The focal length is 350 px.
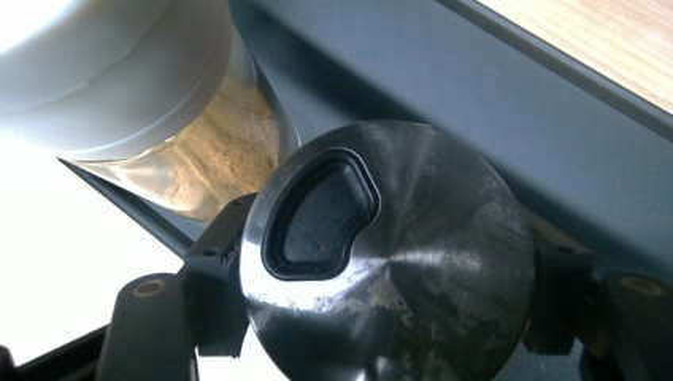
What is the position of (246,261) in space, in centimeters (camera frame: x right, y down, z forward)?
(-1.8, 1.4, 7.1)

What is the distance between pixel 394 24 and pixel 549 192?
0.473 ft

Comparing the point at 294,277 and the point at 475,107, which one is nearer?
the point at 294,277

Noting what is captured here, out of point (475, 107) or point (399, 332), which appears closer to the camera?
point (399, 332)

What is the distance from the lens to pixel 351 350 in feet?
0.215

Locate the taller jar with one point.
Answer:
(159, 102)

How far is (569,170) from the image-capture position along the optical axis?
0.205 metres

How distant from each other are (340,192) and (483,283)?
0.034 m

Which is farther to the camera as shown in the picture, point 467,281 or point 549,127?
point 549,127

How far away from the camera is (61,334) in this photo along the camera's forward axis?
0.196 metres

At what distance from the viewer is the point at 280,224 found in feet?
0.239

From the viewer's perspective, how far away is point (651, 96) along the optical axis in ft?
0.697

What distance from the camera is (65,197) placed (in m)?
0.209

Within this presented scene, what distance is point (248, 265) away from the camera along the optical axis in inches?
2.79

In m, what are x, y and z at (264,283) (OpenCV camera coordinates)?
(-0.014, 0.019, 0.070)

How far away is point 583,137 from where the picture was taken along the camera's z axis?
209mm

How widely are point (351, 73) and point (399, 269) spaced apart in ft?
0.590

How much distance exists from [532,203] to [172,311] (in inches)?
8.00
